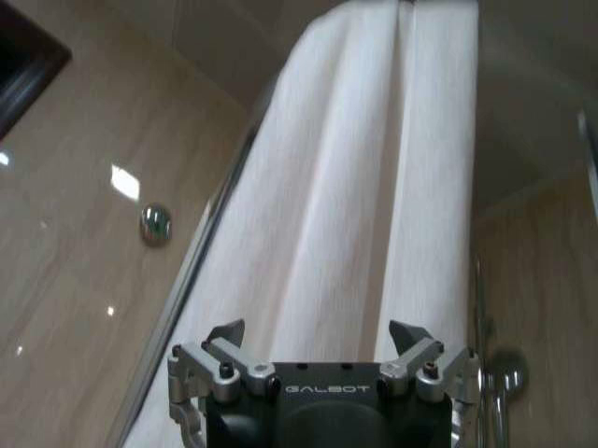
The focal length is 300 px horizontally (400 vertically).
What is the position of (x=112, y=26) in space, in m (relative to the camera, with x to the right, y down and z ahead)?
(-0.632, -0.485, 0.989)

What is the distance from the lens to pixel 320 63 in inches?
15.09

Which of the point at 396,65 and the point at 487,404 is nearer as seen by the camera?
the point at 396,65

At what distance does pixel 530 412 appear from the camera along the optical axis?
2.434 ft

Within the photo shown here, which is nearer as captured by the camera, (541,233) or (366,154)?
(366,154)

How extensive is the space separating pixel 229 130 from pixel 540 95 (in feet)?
3.064

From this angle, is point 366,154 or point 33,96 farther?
point 33,96

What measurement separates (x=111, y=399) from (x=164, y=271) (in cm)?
26.8

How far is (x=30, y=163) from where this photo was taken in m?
0.782

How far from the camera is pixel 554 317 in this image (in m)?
0.775

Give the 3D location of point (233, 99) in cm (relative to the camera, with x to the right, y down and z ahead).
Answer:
(-26.6, -34.7, 111.8)

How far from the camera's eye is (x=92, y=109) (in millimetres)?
892

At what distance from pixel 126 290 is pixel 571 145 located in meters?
1.246

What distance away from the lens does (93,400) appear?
711mm

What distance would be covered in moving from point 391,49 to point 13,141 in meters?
0.947

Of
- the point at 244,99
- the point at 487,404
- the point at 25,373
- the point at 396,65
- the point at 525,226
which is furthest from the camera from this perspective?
the point at 244,99

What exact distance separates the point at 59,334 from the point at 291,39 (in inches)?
32.88

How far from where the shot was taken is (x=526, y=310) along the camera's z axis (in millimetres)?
838

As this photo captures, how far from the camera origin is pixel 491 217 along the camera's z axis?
3.468 feet

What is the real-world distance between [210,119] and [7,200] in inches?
22.49

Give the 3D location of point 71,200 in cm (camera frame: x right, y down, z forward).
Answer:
(-62.5, -4.9, 80.3)

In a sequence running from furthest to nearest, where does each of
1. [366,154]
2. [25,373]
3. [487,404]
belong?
1. [487,404]
2. [25,373]
3. [366,154]

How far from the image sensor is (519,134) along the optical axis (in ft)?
2.872
